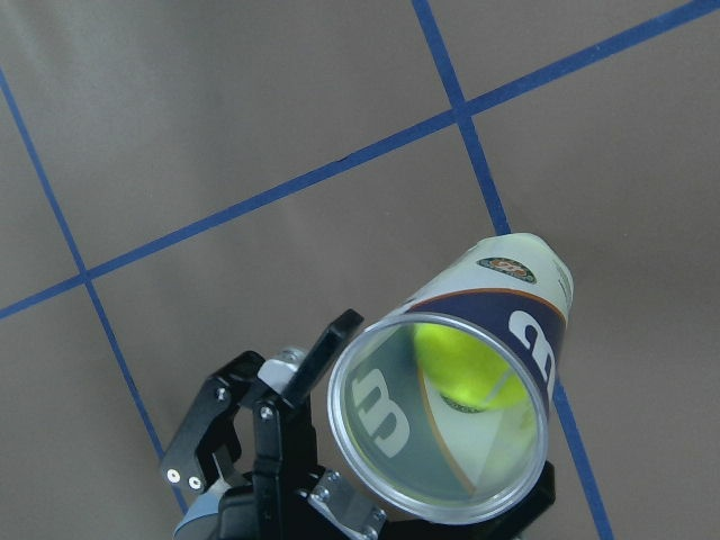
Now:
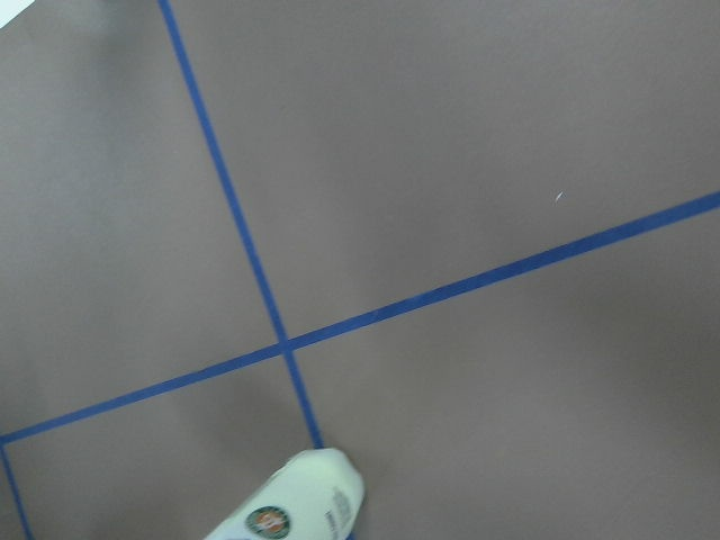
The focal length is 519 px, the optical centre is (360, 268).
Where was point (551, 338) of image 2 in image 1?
out of view
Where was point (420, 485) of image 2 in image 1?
out of view
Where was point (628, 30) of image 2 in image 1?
out of view
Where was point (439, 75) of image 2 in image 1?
out of view
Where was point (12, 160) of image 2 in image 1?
out of view
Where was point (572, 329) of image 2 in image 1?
out of view
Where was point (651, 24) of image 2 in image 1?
out of view
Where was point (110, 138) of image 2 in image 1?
out of view
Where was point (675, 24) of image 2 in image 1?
out of view
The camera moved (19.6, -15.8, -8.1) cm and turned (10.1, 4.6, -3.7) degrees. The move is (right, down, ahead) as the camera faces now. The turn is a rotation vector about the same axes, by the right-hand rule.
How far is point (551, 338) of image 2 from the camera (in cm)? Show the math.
Match in image 1: out of view, so can't triangulate
Depth by eye ≈ 35.9 cm
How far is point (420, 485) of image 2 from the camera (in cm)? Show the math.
Match in image 1: out of view, so can't triangulate
Depth by eye ≈ 38.9 cm
